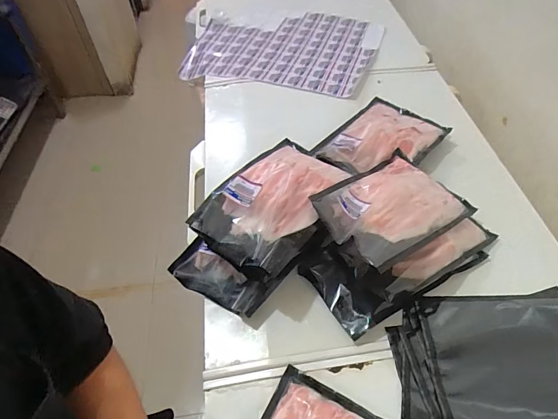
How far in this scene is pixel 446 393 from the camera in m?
0.480

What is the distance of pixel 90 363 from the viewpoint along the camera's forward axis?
377 mm

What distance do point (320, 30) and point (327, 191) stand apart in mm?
779

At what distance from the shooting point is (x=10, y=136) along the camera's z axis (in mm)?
2044

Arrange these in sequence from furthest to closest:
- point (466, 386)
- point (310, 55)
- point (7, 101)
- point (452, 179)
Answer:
point (7, 101)
point (310, 55)
point (452, 179)
point (466, 386)

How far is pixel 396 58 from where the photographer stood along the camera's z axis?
102.2cm

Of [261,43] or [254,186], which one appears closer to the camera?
[254,186]

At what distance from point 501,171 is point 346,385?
0.609 metres

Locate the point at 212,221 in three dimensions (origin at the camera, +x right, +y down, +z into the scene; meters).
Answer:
(-0.101, 0.020, 0.589)

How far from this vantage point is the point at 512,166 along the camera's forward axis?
0.847 metres

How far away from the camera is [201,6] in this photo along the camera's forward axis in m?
1.274

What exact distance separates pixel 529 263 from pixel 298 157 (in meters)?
0.456

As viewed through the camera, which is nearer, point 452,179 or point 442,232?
point 442,232

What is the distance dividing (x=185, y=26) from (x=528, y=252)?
254.1 cm

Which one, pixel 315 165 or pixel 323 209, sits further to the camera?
pixel 315 165

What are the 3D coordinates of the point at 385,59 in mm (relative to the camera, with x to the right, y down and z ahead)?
(306, -420, 1028)

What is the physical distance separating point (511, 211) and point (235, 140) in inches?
27.01

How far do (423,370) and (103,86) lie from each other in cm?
262.0

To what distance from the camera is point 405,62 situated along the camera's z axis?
3.323 ft

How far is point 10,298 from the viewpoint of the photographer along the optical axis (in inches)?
13.86

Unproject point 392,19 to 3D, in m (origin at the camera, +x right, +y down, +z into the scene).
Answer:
(0.373, -0.608, 1.180)

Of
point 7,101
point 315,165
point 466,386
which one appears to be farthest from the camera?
point 7,101

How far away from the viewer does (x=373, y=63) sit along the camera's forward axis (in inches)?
40.52
